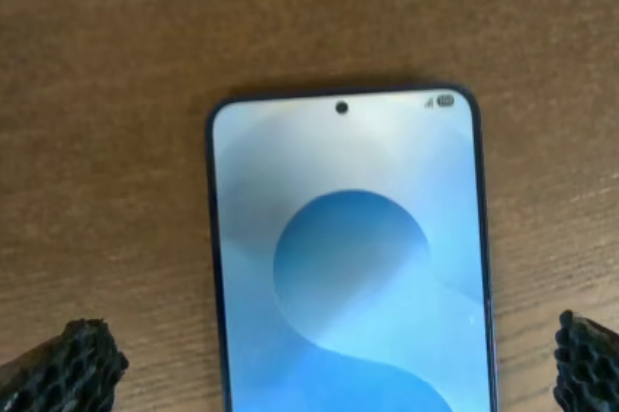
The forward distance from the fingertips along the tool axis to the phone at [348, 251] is 3.5 centimetres.
